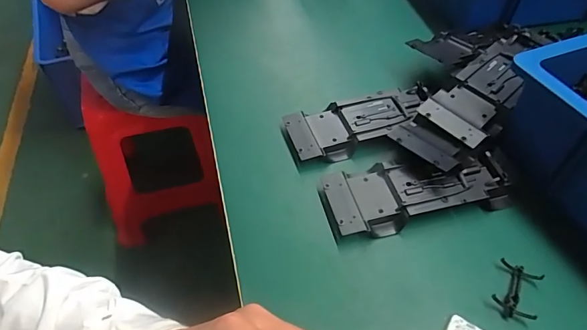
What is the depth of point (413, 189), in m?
0.392
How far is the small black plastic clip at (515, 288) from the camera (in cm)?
34.2
